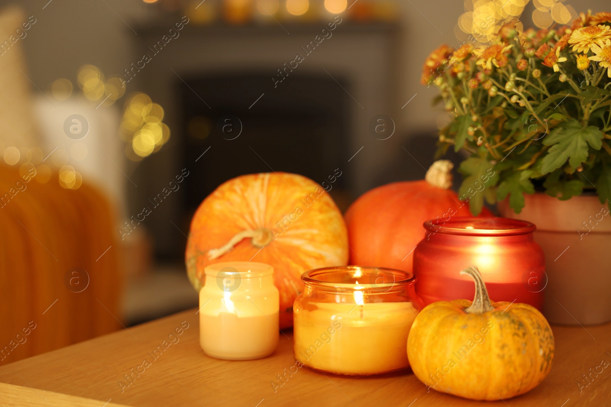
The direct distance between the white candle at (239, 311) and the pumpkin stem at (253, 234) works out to 4.2 in.
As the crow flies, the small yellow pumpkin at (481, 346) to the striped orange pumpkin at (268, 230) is 10.3 in.
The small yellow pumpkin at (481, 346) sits 23.8 in from the camera.
